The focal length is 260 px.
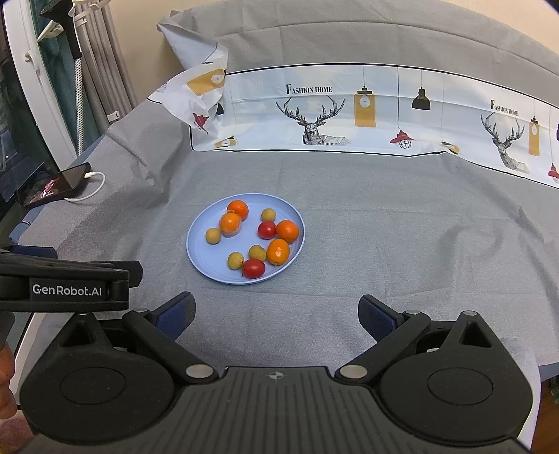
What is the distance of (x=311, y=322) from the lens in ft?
1.079

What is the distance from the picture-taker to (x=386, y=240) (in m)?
0.406

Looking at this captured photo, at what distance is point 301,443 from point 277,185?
20.14 inches

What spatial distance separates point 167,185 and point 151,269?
0.197 m

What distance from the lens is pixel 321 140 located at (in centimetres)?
63.7

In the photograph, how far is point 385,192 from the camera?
0.484 m

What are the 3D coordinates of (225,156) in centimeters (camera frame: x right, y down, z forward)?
(-12.8, -19.3, 62.3)

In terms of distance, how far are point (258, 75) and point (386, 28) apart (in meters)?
0.379

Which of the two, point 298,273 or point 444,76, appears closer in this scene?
point 298,273

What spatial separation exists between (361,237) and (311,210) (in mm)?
108

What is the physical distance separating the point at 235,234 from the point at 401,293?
28.0cm

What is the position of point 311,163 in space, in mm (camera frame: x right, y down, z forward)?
(76, -157, 570)

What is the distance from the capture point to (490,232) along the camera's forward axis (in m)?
0.380

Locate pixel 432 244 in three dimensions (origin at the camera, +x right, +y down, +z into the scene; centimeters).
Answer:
(26.0, 1.8, 38.6)

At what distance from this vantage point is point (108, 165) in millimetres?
389

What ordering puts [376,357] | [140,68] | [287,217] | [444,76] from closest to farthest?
1. [376,357]
2. [287,217]
3. [444,76]
4. [140,68]

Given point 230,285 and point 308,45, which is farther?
point 308,45

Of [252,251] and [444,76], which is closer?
[252,251]

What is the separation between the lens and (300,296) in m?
0.355

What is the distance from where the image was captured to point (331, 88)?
617mm

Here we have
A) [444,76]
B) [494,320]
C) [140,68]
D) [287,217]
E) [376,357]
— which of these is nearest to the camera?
[376,357]

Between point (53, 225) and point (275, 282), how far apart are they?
1.178 feet

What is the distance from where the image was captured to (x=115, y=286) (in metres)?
0.101
